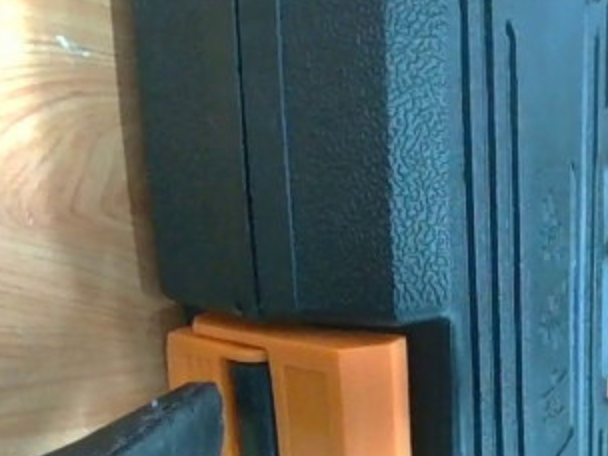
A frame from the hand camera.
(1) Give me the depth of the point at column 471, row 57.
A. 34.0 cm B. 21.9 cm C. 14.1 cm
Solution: C.
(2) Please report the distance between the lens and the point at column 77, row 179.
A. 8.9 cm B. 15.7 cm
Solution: B.
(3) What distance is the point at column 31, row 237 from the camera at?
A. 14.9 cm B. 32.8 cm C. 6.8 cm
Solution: A.
